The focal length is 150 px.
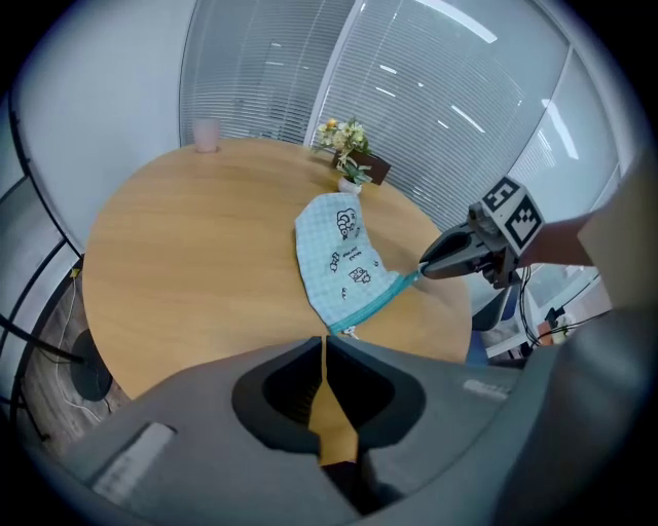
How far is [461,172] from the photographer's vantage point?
66.2 cm

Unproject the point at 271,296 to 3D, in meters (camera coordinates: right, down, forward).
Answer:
(-0.063, 0.038, 0.165)

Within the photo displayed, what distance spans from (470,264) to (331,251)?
0.672 feet

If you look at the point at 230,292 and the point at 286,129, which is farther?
the point at 286,129

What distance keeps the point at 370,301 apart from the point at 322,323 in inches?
2.74

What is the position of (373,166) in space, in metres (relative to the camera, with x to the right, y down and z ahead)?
(0.183, -0.391, 0.559)

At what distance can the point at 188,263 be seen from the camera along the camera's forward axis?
0.150 m

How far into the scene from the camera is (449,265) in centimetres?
20.0

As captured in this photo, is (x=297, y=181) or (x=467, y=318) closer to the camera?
(x=467, y=318)

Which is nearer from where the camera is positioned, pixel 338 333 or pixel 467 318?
pixel 338 333

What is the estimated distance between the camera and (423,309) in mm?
236

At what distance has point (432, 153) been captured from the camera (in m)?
0.652

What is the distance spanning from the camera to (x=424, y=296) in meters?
0.259

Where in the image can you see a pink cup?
(206, 134)

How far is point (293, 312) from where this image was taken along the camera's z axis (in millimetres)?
162

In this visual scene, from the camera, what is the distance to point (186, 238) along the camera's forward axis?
0.167 meters

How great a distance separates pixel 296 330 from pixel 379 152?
0.952 meters

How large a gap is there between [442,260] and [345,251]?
0.155m
